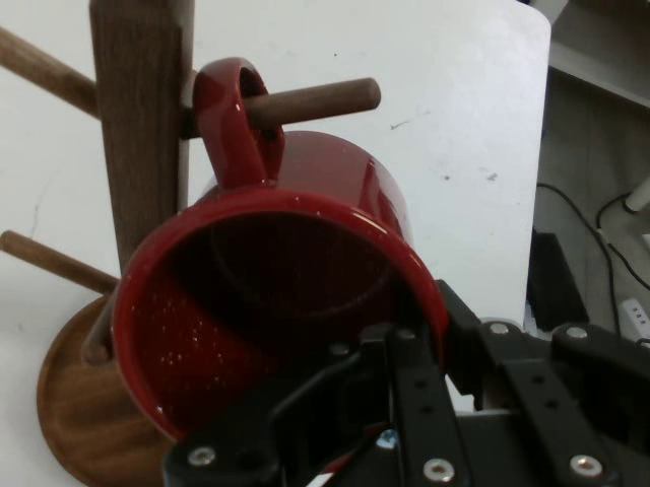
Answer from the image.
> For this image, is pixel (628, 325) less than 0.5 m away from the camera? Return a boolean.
False
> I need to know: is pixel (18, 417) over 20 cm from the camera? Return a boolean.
True
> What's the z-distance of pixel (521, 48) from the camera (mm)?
Around 675 mm
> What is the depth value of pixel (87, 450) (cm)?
Around 35.9 cm
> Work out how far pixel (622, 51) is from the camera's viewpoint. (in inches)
Around 48.8 in
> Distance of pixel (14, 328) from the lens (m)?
Around 0.401 m
